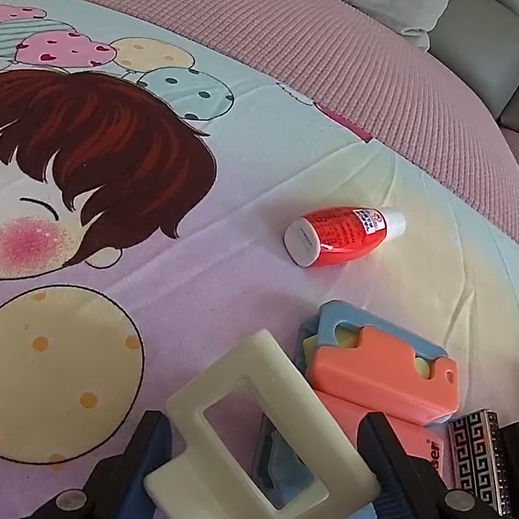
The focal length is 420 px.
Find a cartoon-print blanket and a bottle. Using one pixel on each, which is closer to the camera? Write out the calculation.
Cartoon-print blanket: pixel (0, 210), depth ≈ 13.5 cm
Bottle: pixel (336, 235), depth ≈ 17.8 cm
Comparison: 13.5 < 17.8
Closer: cartoon-print blanket
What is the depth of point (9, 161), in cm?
14.4
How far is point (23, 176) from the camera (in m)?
0.145
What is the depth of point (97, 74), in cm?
19.4
